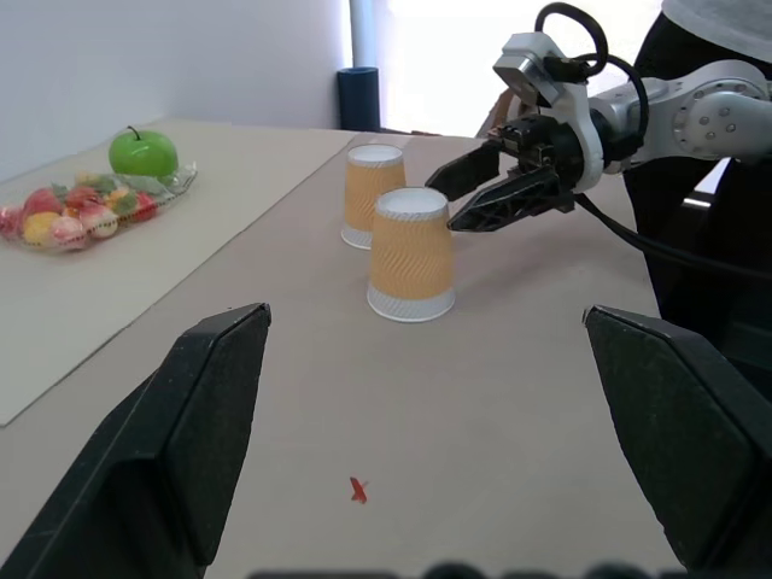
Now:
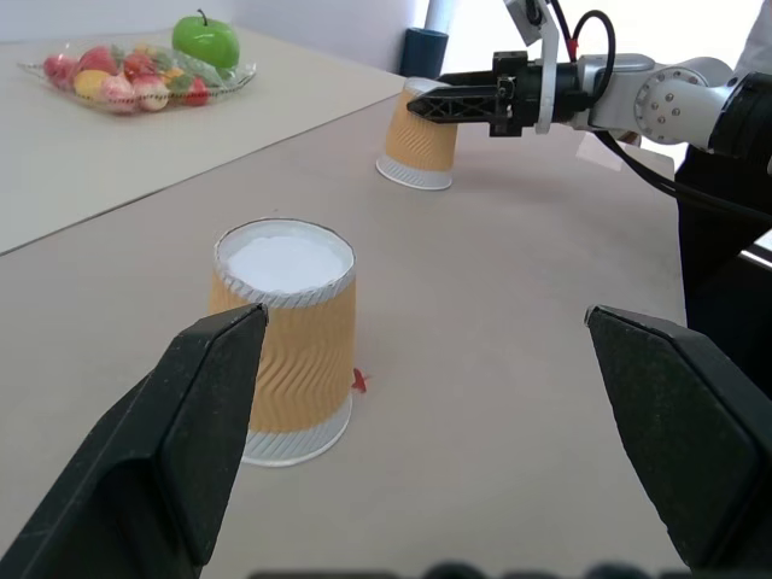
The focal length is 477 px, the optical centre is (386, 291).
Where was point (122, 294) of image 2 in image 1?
hidden
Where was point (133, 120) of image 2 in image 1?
[86, 252]
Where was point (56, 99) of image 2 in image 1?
[7, 250]
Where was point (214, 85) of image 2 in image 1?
[159, 195]
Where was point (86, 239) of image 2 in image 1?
[63, 404]
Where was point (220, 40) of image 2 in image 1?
[155, 150]
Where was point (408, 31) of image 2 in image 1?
[338, 75]
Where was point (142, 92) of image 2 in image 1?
[90, 224]
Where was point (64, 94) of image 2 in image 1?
[14, 245]
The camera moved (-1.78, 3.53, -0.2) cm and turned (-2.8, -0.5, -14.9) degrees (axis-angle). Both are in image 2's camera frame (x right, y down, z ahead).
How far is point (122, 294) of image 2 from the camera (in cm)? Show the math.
Same point in image 1: hidden, so can't triangulate
Estimated depth ≈ 26.4 cm
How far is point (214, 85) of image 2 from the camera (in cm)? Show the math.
Same point in image 1: (159, 195)
Lens distortion: small
Without the rotation = (159, 195) rotated by (2.8, 0.5, 14.9) degrees = (197, 116)
Shift in y = 116 − 85 = 31 px
Pixels from centre = 116 − 291 = -175 px
Depth = (focal length × move down − pixels from centre × move ahead) ÷ shift = (477 × 3.53 − (-175) × (-0.2)) ÷ 31 = (1683.81 − 35) ÷ 31 = 1648.81 ÷ 31 = 53.2 cm
